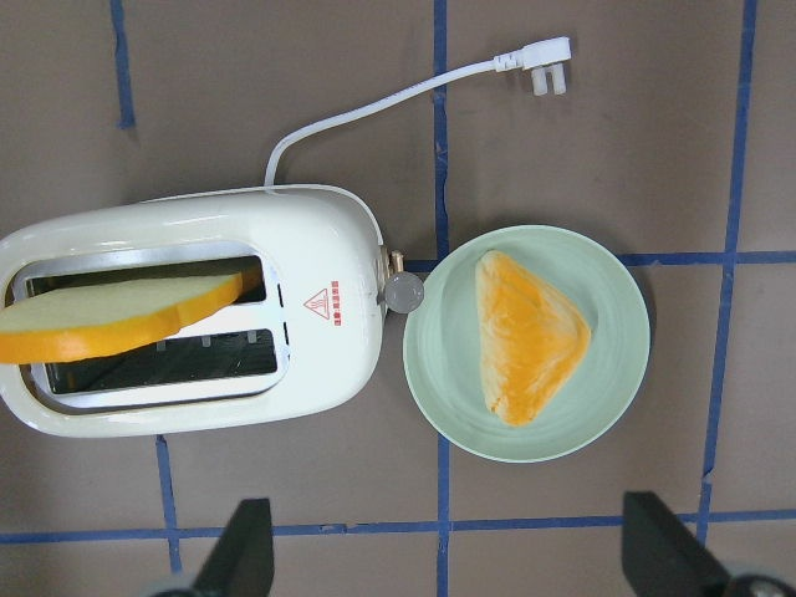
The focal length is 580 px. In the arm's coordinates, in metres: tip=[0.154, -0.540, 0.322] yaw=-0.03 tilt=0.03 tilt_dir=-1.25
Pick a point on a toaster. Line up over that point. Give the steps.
Toaster: pixel (286, 353)
Where the gripper would land: (411, 316)
Offset right in the image ≈ -0.074 m
Offset up in the image ≈ 0.004 m
Image right, in the arm's axes = (cos(yaw), sin(yaw)) = (cos(-0.03), sin(-0.03)) = (1.000, -0.030)
Image up, in the arm's axes = (-sin(yaw), cos(yaw)) = (0.030, 1.000)
Move = offset right × image right + offset up × image up = -0.074 × (1.000, -0.030) + 0.004 × (0.030, 1.000) = (-0.074, 0.006) m
Goal = tip + move = (0.154, -0.540) + (-0.074, 0.006) = (0.080, -0.534) m
Distance to move = √((-0.074)² + 0.006²) = 0.074 m
Lined up before moving (within 0.02 m)? 0.074 ≥ 0.02, so no
